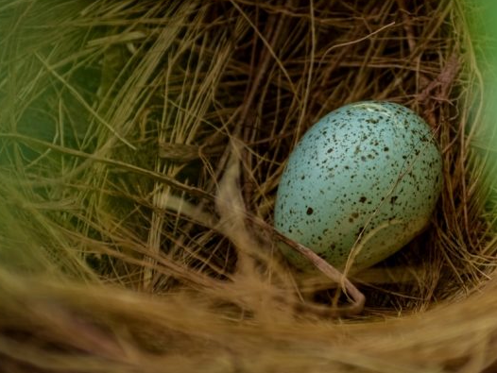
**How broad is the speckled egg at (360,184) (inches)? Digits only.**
0.8

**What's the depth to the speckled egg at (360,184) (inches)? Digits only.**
5.7

